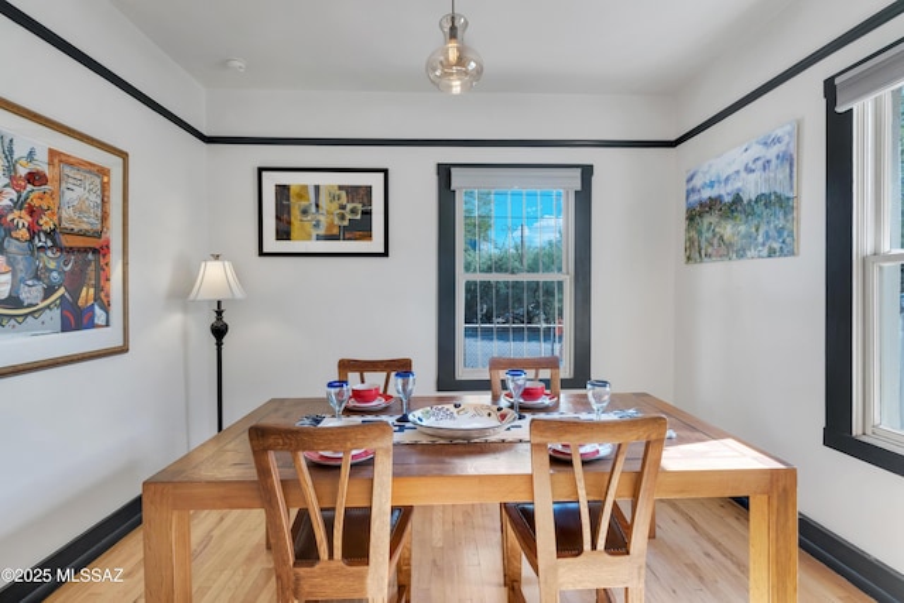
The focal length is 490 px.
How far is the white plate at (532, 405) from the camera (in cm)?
217.2
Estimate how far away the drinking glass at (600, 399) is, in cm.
185.9
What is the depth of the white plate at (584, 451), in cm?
154.7
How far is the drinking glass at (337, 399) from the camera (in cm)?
188.7
